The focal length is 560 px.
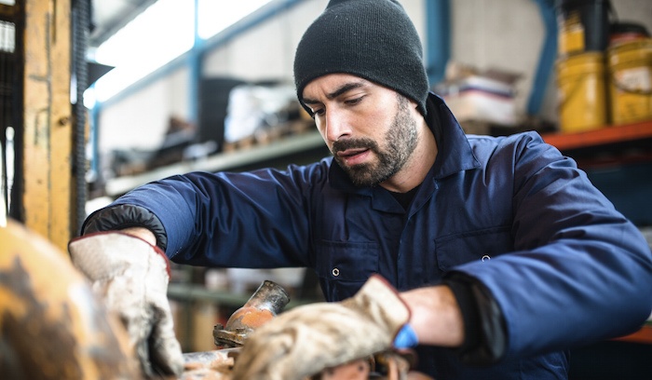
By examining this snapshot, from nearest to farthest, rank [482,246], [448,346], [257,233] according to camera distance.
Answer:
[448,346] → [482,246] → [257,233]

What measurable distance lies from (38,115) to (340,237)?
122 centimetres

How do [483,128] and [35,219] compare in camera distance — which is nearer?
[35,219]

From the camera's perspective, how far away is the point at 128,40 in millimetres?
9102

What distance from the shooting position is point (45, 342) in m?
0.76

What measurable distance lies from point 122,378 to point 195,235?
1.05 m

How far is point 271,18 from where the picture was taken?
645cm

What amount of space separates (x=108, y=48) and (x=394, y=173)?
9095mm

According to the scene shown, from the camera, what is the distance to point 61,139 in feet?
6.99

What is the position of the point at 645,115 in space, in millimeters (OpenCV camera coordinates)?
(1374, -319, 2395)

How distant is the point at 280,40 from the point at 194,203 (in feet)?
15.8

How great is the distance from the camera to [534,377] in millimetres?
1486

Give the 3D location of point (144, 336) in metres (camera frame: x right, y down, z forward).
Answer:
(-0.35, 0.29, 1.09)

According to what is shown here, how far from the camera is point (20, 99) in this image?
2.07 m

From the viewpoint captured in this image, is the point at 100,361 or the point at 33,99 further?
the point at 33,99

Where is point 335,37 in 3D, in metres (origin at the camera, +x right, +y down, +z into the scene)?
(0.03, -0.48, 1.75)

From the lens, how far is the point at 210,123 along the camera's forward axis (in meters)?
5.27

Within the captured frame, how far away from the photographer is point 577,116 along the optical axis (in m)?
2.65

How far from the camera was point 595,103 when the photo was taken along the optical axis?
2598 millimetres

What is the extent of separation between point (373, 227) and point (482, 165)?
39cm

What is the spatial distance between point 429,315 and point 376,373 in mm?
176

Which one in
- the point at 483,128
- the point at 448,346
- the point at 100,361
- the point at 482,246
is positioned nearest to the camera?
the point at 100,361

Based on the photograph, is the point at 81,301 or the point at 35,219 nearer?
the point at 81,301
